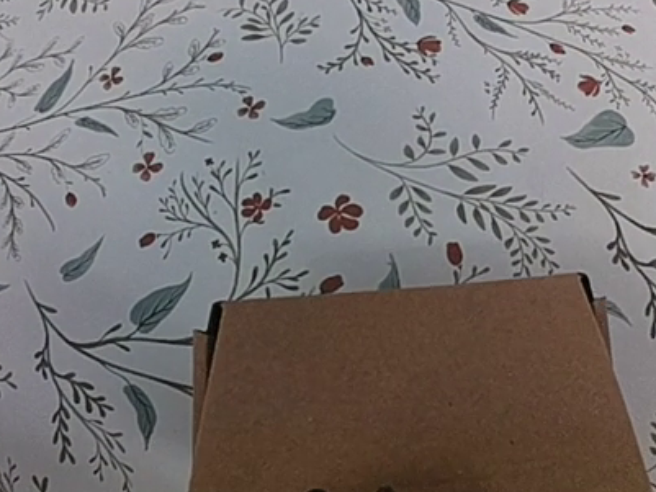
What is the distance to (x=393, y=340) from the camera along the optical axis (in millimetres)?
137

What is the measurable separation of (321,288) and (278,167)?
5.7 cm

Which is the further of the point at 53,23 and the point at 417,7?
the point at 53,23

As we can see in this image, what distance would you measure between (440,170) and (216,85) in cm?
11.3

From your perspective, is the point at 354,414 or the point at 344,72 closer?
the point at 354,414

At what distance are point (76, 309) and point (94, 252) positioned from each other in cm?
2.7

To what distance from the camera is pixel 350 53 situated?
25.1 cm

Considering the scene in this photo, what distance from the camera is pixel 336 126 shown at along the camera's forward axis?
0.24 m

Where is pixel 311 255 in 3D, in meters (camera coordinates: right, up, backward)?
(-0.006, -0.004, -0.221)

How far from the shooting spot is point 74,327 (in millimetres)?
225

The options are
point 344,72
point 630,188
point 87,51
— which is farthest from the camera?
point 87,51

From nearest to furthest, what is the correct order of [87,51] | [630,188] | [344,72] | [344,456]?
[344,456]
[630,188]
[344,72]
[87,51]

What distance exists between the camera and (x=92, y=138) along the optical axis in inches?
10.08

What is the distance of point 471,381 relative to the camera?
126 mm

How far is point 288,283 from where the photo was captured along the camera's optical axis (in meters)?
0.22

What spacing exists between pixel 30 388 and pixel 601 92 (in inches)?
11.42

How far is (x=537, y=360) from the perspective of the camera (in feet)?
0.42

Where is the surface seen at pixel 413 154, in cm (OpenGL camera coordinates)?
(3.6, 3.8, -23.0)

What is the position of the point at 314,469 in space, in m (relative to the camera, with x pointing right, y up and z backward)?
(-0.003, -0.048, -0.113)

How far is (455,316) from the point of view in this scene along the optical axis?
0.463ft

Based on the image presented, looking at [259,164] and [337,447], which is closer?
[337,447]

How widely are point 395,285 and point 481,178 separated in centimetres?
5.7

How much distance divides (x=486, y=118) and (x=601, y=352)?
0.13 metres
